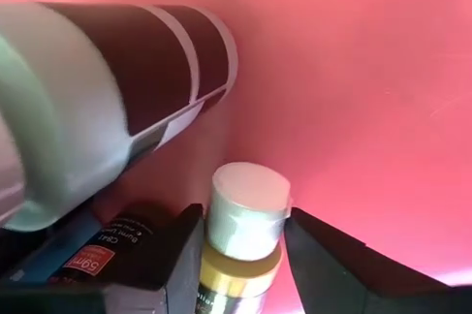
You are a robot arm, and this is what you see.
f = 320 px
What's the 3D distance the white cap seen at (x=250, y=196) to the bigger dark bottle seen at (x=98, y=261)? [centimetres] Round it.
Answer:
6
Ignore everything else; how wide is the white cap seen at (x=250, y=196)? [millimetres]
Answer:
23
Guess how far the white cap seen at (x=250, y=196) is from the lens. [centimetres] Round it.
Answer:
10
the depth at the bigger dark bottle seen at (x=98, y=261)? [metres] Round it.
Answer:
0.11
